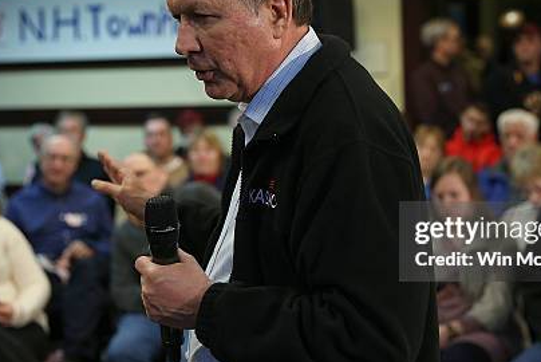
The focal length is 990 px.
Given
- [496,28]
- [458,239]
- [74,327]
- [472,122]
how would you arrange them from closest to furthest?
[458,239] < [74,327] < [472,122] < [496,28]

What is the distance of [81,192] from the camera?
4.55 metres

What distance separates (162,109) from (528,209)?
3552 millimetres

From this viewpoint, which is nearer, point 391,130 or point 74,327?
point 391,130

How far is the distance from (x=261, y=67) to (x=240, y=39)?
0.05 meters

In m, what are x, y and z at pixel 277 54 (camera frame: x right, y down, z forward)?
(0.01, -0.16, 1.27)

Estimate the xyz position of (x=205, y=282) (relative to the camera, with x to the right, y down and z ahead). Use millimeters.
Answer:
(-80, 124, 1235)

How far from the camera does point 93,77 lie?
21.7ft

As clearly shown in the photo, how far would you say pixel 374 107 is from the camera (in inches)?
47.5

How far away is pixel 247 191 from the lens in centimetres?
127

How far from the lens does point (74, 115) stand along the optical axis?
602 cm

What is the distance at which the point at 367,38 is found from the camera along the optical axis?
5.94 m

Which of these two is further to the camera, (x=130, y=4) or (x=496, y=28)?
(x=496, y=28)

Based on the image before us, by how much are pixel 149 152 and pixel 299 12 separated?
423cm

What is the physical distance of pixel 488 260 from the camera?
311cm

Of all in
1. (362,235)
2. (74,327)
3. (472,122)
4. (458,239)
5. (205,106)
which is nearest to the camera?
(362,235)

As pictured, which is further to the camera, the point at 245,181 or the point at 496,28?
the point at 496,28

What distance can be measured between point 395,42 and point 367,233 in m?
4.90

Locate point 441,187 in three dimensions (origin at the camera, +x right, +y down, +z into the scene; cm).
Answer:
(59, 2, 339)

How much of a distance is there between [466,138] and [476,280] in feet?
7.03

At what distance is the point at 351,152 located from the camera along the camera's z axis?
1147mm

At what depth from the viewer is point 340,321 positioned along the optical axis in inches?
44.4

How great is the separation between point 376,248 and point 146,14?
5457 mm
